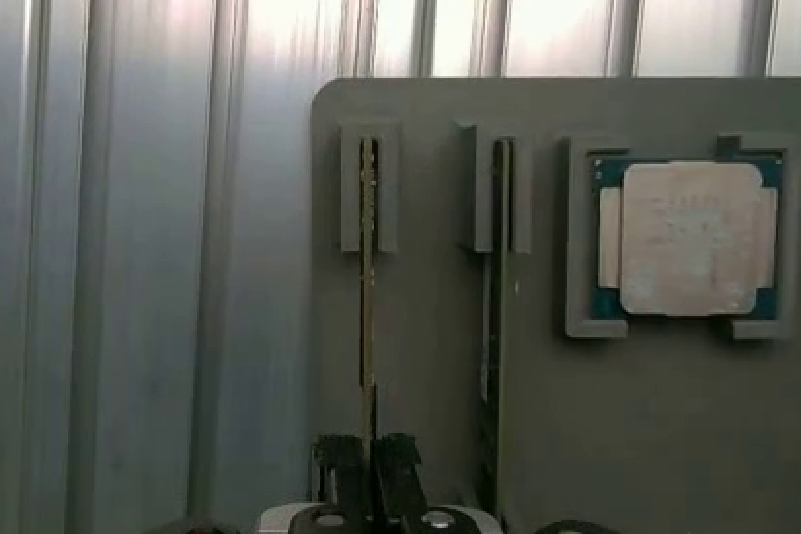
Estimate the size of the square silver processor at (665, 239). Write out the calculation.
True span ≈ 4.9 cm
Opposite edges: (601, 239), (774, 239)
Span in pixels = 774 − 601 = 173 px
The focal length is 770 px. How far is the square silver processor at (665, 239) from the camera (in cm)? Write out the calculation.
Depth = focal length × true span ÷ span in pixels = 770 × 4.9 ÷ 173 = 21.8 cm
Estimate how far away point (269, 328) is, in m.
0.242
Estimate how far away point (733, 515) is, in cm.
23.2
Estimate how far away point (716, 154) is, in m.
0.225
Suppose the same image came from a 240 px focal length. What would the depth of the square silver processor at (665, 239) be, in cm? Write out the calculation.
Depth = focal length × true span ÷ span in pixels = 240 × 4.9 ÷ 173 = 6.8 cm
